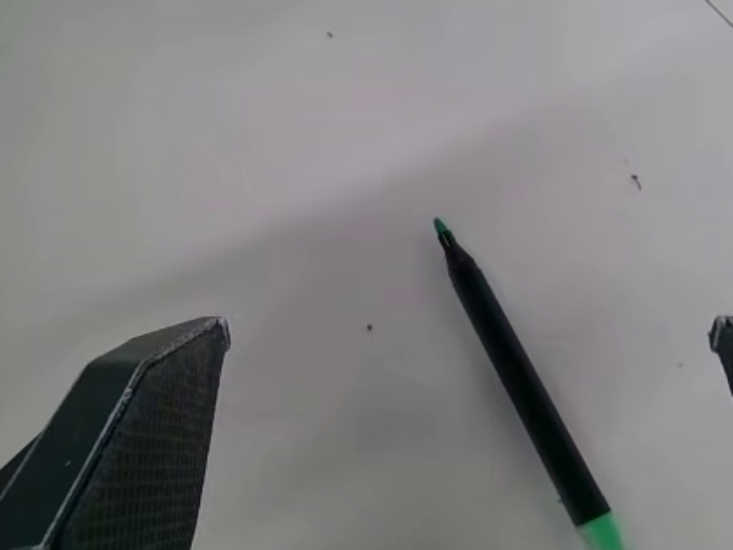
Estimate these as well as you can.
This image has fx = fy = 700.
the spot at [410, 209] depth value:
25 cm
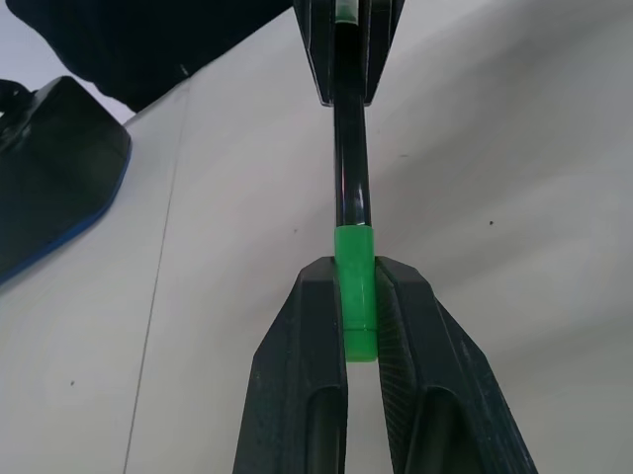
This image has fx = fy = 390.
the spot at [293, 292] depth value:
8 cm
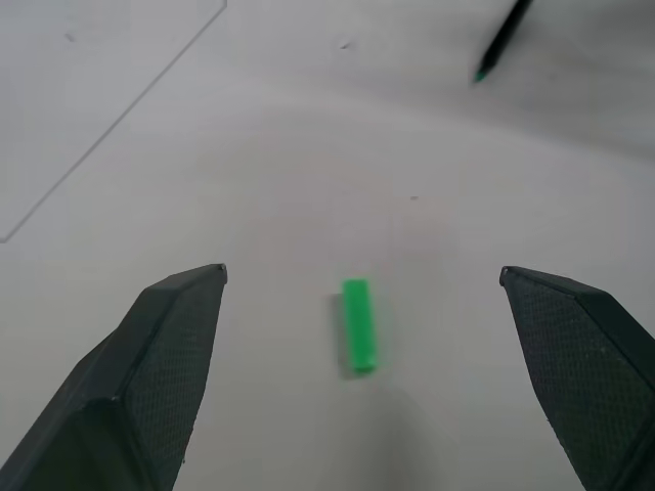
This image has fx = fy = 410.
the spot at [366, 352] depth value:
14 cm
